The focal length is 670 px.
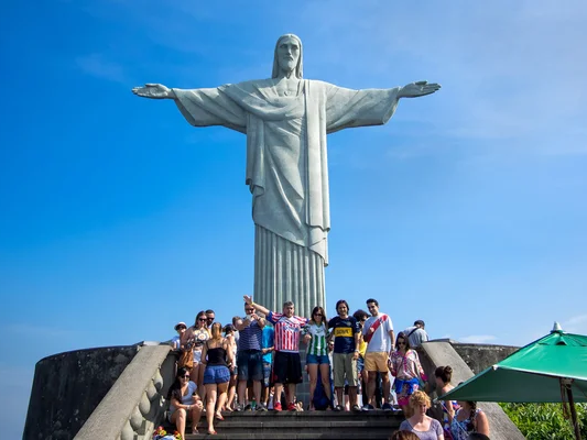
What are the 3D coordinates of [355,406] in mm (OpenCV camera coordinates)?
(808, 2445, 8734)

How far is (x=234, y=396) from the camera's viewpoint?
9.02 metres

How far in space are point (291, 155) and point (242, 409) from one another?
7.10 meters

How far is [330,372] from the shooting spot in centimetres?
935

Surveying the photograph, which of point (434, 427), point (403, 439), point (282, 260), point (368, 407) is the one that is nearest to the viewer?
point (403, 439)

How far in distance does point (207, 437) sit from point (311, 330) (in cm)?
211

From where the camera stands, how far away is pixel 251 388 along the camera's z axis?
9.25 m

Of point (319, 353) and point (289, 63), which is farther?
point (289, 63)

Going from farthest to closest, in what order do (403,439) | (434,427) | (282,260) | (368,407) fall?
(282,260) → (368,407) → (434,427) → (403,439)

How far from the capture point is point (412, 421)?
593cm

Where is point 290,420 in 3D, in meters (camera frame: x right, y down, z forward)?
(-0.04, 2.50, 8.29)

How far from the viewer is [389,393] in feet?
29.4

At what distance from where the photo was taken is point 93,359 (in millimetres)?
10409

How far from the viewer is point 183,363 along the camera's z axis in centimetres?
883

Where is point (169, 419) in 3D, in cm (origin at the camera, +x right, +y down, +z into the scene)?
(-155, 248, 826)

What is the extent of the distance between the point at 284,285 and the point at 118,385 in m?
6.32

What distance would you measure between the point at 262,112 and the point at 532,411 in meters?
8.52

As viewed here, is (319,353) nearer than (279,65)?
Yes

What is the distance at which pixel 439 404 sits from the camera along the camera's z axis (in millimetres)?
7786

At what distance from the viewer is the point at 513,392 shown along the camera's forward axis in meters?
5.56

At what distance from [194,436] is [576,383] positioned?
4312mm

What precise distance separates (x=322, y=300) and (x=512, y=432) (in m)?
7.12

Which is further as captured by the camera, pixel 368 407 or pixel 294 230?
pixel 294 230
